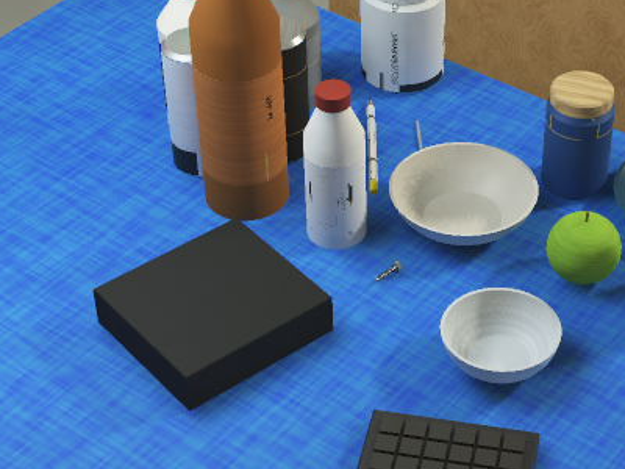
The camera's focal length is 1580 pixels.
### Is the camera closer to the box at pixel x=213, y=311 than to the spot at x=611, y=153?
yep

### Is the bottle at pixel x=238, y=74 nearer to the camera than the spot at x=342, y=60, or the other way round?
the bottle at pixel x=238, y=74

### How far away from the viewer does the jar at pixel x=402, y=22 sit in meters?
1.50 m

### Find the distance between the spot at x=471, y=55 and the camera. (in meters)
2.02 m

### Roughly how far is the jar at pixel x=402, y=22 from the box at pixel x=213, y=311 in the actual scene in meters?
0.38 m

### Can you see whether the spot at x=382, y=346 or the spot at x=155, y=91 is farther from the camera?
the spot at x=155, y=91

